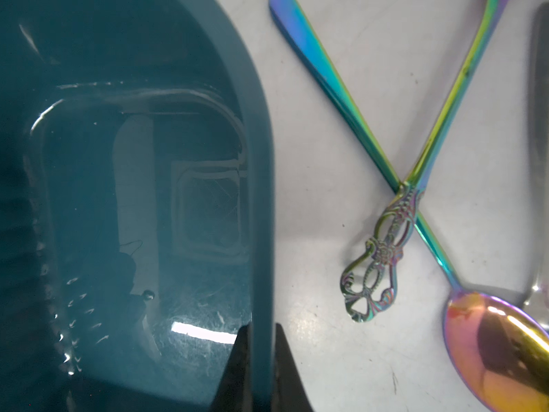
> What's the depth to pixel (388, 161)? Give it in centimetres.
11.1 cm.
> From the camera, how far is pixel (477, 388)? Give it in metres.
0.108 m.
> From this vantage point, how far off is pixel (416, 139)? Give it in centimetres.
10.8 cm.
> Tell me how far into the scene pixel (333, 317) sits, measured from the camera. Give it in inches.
5.2 in.
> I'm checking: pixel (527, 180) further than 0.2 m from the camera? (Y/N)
N.
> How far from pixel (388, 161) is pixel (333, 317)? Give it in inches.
3.3 in.
